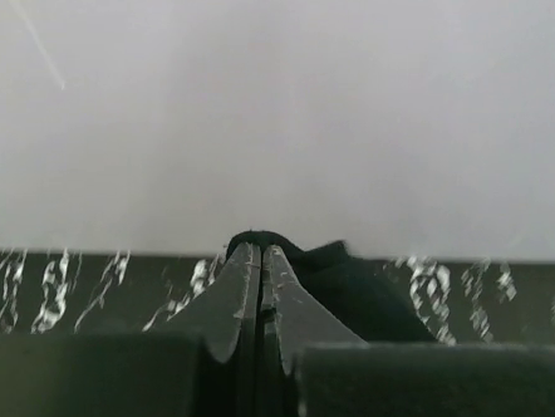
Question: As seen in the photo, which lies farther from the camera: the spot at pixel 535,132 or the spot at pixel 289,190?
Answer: the spot at pixel 289,190

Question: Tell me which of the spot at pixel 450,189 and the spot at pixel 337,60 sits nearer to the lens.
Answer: the spot at pixel 337,60

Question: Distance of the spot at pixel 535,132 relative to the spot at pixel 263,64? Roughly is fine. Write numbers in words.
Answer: twenty-two centimetres

